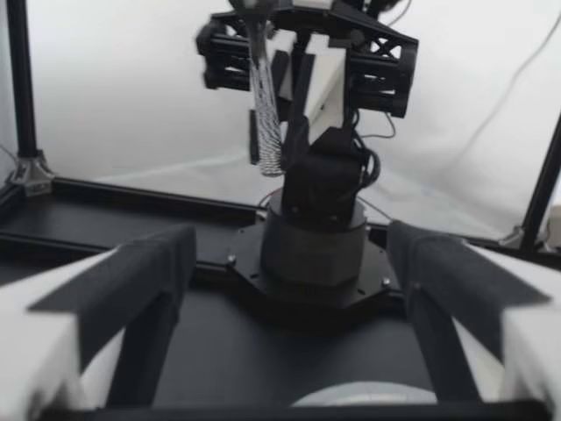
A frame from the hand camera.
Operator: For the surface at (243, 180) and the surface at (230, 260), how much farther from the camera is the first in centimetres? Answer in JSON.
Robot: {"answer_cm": 33.7}
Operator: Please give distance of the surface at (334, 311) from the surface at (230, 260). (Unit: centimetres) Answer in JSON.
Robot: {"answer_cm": 14.2}
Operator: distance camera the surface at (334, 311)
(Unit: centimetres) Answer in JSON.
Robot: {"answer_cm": 63.8}
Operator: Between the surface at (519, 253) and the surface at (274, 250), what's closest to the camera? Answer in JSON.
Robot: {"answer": "surface at (274, 250)"}
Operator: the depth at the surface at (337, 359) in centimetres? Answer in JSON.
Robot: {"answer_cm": 58.2}
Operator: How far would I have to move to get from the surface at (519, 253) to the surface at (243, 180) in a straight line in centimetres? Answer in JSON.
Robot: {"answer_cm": 48.5}
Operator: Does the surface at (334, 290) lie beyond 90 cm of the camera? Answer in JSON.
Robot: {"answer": false}
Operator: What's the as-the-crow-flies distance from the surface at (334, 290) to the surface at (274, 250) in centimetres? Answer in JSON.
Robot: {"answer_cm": 8.4}
